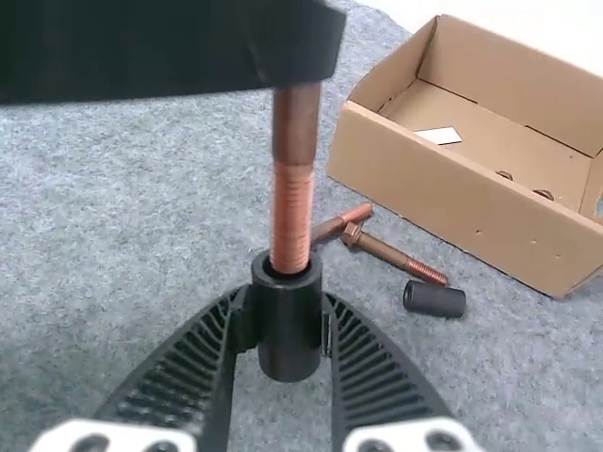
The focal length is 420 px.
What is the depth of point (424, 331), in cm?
26.3
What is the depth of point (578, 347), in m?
0.272
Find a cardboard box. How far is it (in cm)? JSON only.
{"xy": [452, 213], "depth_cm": 29.0}
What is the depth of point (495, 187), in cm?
25.9
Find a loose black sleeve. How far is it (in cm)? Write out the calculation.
Location: (434, 298)
Edge pixels: (432, 316), (437, 284)
Span in pixels = √((437 - 432)² + (316 - 284)²) = 32 px
Physical span ≈ 2.0 cm
Distance from the camera = focal length × physical span / span in pixels = 420 × 2.0 / 32 = 26.2 cm
